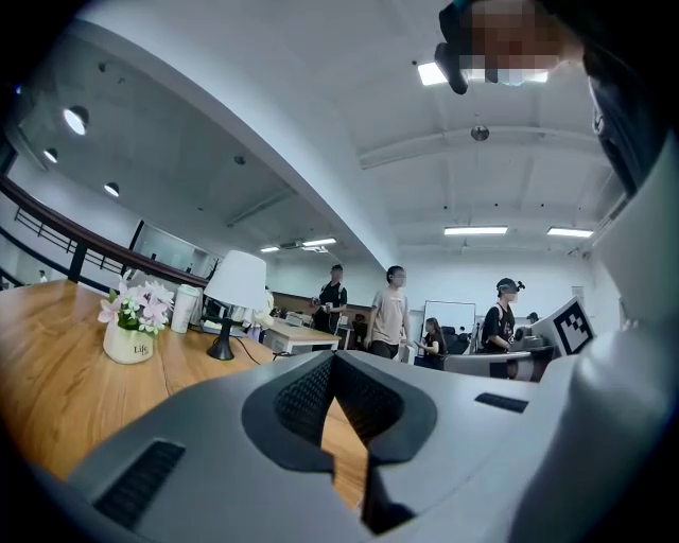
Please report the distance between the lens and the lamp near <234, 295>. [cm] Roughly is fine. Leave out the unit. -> 42
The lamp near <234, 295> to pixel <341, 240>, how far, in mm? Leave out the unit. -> 4416
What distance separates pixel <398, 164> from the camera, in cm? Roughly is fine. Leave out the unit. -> 230
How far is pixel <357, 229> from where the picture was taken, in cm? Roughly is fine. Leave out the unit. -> 226
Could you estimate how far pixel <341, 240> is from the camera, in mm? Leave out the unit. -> 4692
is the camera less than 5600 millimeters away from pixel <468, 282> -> yes
